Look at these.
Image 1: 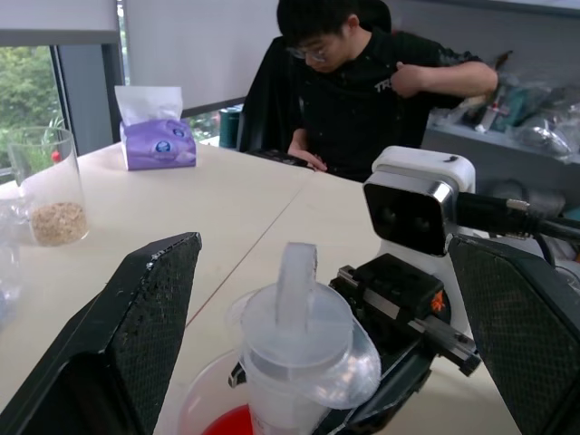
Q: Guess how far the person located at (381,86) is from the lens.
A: approx. 932 millimetres
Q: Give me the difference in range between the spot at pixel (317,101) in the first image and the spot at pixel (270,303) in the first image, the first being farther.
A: approx. 912 millimetres
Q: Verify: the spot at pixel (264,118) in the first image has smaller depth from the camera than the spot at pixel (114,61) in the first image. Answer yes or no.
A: no
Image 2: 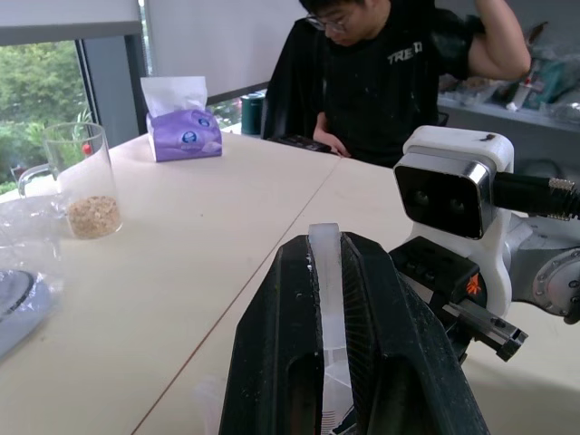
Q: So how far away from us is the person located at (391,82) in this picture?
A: approx. 951 millimetres
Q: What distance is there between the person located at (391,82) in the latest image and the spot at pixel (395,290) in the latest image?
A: approx. 993 millimetres
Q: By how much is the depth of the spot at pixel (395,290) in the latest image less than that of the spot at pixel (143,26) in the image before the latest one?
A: 825 millimetres
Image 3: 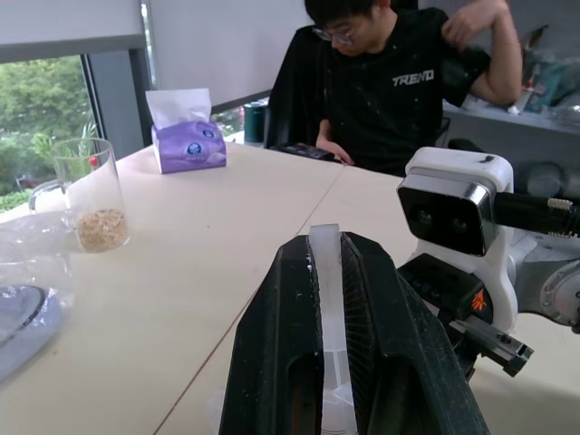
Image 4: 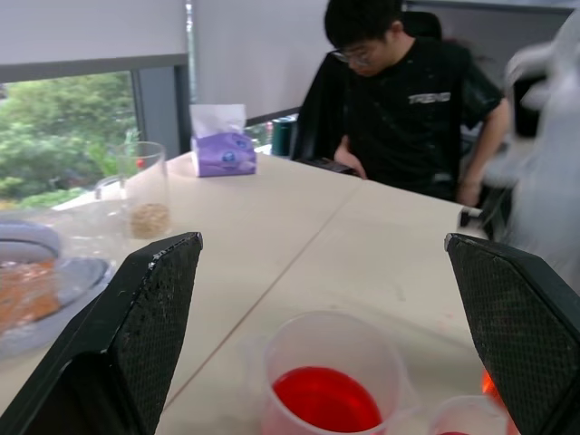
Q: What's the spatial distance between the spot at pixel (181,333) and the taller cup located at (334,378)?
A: approx. 225 millimetres
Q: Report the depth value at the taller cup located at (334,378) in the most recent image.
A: approx. 277 millimetres
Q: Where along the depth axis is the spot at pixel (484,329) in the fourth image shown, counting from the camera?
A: approx. 82 millimetres
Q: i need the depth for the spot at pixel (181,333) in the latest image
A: approx. 84 millimetres
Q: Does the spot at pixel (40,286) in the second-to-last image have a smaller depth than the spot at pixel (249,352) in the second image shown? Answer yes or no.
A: no
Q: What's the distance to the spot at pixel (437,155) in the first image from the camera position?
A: approx. 165 millimetres
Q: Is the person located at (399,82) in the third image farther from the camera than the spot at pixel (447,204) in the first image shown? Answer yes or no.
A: yes
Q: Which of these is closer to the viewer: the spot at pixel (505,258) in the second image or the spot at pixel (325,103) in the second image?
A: the spot at pixel (505,258) in the second image
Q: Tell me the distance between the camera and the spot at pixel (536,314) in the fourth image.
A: approx. 66 millimetres
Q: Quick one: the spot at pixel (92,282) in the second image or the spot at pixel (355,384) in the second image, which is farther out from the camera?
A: the spot at pixel (92,282) in the second image
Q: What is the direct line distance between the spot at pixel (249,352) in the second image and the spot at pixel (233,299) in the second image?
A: approx. 307 millimetres
